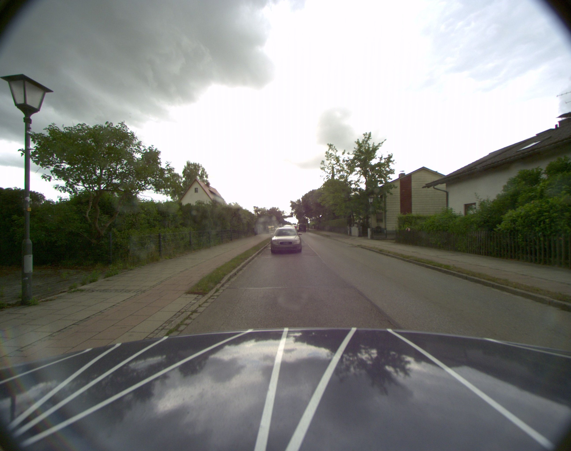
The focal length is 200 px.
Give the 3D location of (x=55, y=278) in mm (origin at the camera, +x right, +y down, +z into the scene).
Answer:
(-6622, 1455, 5737)

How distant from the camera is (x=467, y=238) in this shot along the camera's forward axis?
29.3 feet

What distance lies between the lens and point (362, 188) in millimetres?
27580

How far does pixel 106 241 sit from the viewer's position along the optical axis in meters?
7.35

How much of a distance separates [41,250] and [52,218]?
5.27ft

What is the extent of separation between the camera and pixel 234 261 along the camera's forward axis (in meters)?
8.52

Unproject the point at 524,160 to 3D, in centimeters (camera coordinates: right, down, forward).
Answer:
(1172, -331, 989)

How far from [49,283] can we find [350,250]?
1301cm

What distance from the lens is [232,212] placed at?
18.7 metres

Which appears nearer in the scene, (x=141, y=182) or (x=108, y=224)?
(x=141, y=182)

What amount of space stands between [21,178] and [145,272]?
383 centimetres

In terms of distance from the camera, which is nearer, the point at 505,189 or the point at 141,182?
the point at 141,182

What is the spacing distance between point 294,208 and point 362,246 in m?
51.6

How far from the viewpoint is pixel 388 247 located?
1312 centimetres

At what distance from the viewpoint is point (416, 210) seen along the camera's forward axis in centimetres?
2607

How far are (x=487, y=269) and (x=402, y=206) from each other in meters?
21.8

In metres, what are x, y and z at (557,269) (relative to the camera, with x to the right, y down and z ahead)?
(8.45, 1.30, 6.25)

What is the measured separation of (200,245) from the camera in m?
11.7

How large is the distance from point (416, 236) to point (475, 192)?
5.42 meters

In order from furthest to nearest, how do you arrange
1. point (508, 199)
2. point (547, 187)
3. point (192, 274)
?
point (508, 199), point (547, 187), point (192, 274)

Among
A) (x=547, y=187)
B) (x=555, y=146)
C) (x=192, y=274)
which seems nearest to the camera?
(x=192, y=274)

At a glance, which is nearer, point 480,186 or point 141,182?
point 141,182

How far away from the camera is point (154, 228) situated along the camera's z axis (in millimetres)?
10541
